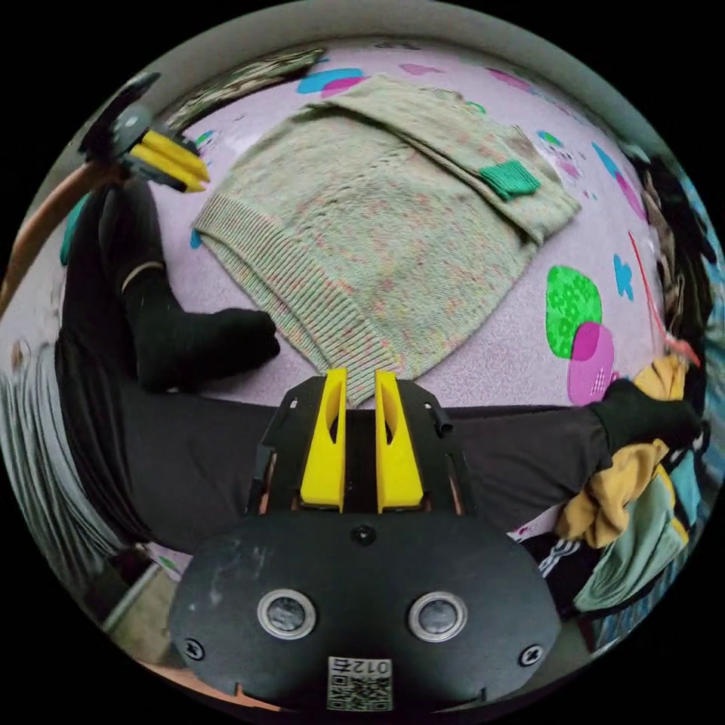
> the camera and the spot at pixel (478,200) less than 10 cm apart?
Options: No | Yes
No
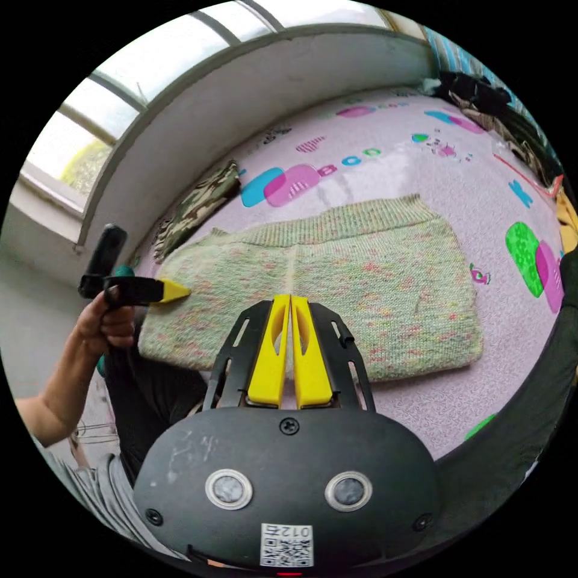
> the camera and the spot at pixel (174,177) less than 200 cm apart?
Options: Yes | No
Yes
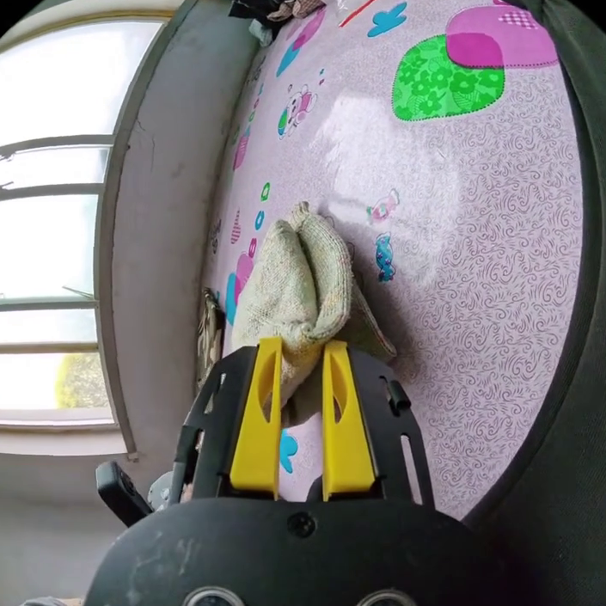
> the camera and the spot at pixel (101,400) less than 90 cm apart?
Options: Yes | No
No
